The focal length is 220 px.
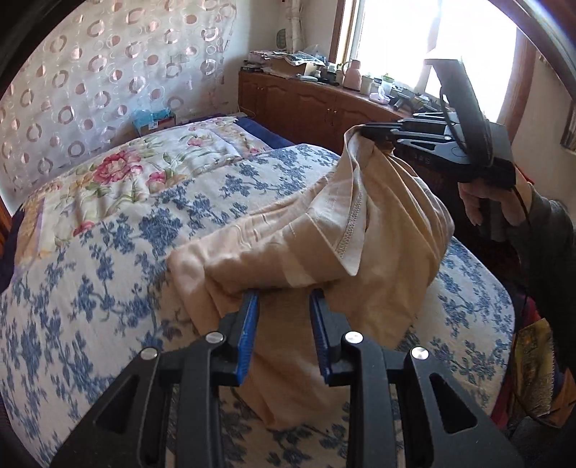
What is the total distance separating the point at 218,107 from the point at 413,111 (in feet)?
5.313

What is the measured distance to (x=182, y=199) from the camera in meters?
0.249

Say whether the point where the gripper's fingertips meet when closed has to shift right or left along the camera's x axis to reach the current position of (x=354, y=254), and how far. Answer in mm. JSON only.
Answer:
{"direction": "right", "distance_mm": 42}

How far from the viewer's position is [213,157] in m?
0.846

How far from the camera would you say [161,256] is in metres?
0.193

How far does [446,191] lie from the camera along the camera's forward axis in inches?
22.79

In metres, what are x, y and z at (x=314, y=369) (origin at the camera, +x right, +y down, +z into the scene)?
(0.019, 0.086, 0.127)

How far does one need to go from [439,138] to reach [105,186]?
1008mm

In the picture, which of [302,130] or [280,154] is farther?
[302,130]

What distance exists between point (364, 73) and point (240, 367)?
1.765 metres

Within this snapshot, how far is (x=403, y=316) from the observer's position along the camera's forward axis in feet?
0.498

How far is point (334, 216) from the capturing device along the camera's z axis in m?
0.144

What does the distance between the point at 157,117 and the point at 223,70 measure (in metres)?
0.719

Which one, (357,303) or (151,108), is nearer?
(357,303)

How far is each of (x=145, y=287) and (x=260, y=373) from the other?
127 millimetres

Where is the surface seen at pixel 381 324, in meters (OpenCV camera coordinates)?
(0.071, 0.064, 0.147)

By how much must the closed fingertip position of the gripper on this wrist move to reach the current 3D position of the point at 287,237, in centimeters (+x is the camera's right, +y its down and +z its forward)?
(0.1, -3.6, 0.2)

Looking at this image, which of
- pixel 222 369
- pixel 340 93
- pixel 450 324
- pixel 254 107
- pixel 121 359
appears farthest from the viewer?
pixel 254 107

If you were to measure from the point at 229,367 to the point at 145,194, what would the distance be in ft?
2.470

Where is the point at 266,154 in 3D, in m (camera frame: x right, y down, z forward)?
(-0.032, -0.138, 0.344)

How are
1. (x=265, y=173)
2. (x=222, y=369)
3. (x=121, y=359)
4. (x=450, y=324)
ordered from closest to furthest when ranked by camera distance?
(x=222, y=369) → (x=121, y=359) → (x=450, y=324) → (x=265, y=173)

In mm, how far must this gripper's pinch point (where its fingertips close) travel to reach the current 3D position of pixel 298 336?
33

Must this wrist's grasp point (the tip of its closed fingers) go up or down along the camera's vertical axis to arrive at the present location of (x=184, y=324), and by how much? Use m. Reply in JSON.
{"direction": "down", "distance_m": 0.033}

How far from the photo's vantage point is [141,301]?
158mm

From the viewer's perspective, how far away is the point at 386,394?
0.155 feet

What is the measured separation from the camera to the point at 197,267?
6.56 inches

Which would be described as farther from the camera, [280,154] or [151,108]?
[151,108]
